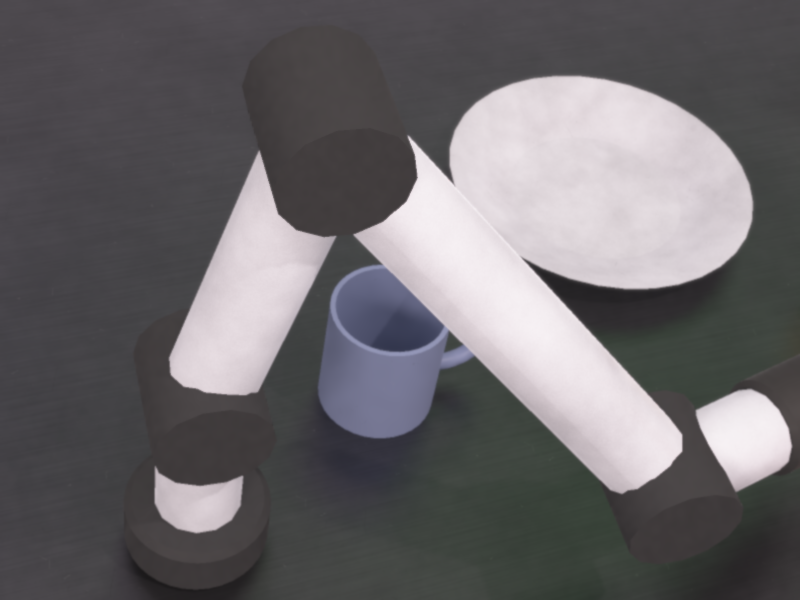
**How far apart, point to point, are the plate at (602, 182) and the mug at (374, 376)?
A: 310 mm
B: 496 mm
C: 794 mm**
A

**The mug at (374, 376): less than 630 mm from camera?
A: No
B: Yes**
A

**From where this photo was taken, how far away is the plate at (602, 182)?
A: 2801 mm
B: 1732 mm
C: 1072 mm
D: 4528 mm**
C

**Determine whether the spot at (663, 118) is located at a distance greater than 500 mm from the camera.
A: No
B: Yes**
B

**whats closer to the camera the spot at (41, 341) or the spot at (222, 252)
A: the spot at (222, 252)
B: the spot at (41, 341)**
A

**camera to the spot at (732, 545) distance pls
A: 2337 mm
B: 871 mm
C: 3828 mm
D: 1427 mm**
B

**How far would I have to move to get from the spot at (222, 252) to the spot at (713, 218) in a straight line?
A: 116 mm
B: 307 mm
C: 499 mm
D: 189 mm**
C

